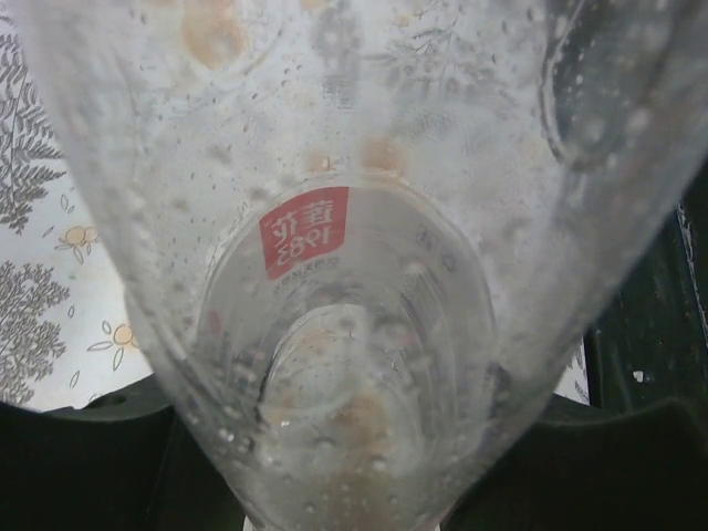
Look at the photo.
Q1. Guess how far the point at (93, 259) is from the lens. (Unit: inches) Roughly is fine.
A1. 9

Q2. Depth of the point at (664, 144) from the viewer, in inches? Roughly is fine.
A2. 12

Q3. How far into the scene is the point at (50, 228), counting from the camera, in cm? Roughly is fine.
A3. 22

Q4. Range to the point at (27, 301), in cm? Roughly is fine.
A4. 21

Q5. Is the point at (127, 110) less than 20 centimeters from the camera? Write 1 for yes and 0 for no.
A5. 0

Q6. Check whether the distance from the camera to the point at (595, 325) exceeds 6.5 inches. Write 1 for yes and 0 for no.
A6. 1

